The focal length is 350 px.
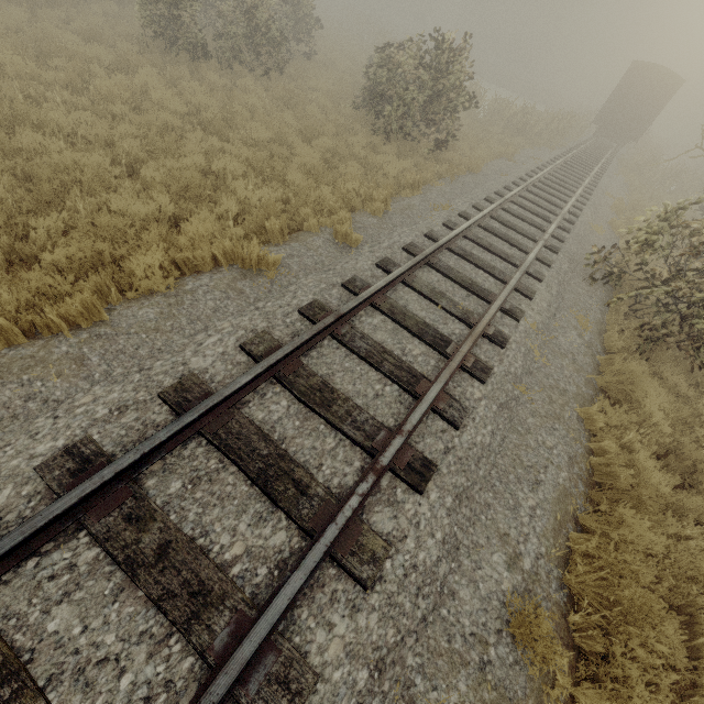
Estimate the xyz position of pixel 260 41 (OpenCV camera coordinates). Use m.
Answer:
(-3.30, -11.18, 12.66)

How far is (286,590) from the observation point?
94.9 inches

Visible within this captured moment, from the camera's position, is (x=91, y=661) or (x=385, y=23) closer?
(x=91, y=661)

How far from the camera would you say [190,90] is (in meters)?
9.92

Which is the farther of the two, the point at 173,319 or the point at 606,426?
the point at 606,426

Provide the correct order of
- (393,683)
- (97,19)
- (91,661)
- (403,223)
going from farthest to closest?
(97,19)
(403,223)
(393,683)
(91,661)

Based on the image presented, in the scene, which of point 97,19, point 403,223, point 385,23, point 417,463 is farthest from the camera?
point 385,23

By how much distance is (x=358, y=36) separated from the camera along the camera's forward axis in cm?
3200

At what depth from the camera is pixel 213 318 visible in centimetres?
439

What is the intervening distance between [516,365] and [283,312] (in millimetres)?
3526

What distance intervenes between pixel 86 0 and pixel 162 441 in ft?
67.6

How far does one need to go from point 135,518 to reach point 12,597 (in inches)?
28.4

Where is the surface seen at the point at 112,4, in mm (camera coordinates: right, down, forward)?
(-9101, -13202, 13391)

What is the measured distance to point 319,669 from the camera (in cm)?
237

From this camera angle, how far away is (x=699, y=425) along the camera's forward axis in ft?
20.4

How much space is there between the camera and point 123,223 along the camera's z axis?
5.20 meters

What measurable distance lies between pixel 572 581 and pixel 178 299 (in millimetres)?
5151

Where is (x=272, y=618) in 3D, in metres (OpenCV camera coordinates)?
(-0.52, 1.73, 2.29)

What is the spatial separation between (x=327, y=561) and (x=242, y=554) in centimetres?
66

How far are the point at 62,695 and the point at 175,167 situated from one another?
774 centimetres

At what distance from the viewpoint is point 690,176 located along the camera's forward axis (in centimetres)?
2292

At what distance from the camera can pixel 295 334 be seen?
14.4 feet
